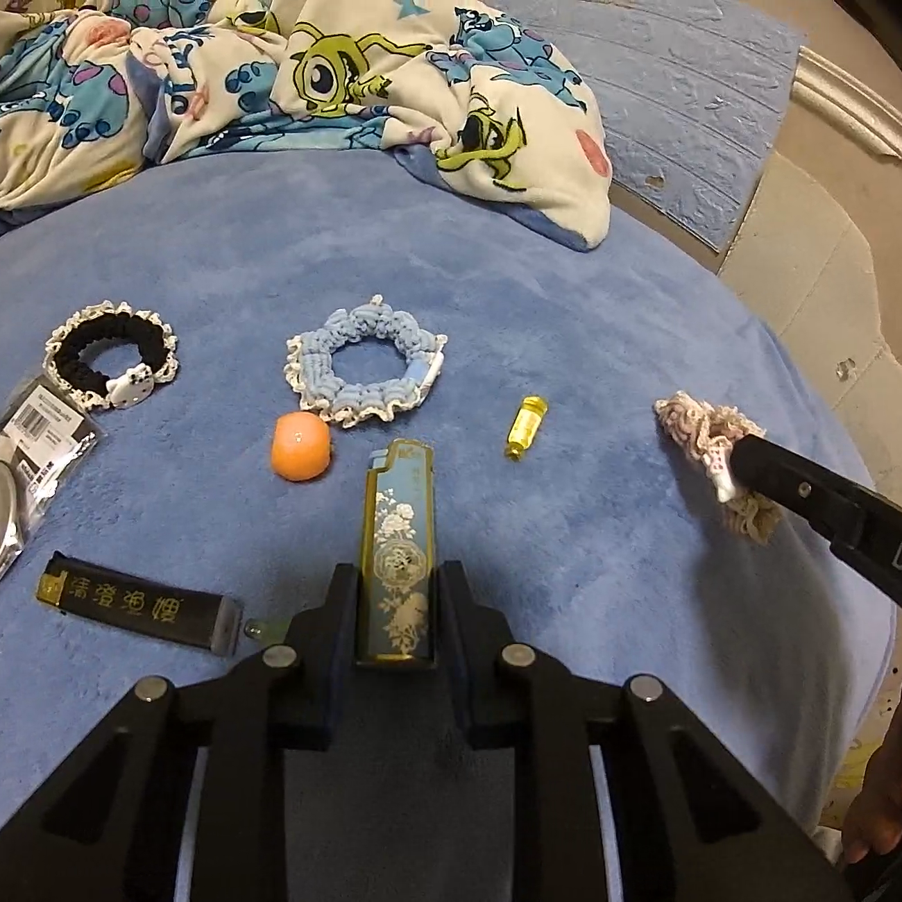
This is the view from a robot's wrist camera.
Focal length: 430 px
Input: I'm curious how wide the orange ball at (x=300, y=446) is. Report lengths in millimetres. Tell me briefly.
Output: Close to 20 millimeters.
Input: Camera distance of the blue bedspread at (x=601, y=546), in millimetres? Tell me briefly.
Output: 142 millimeters, roughly.
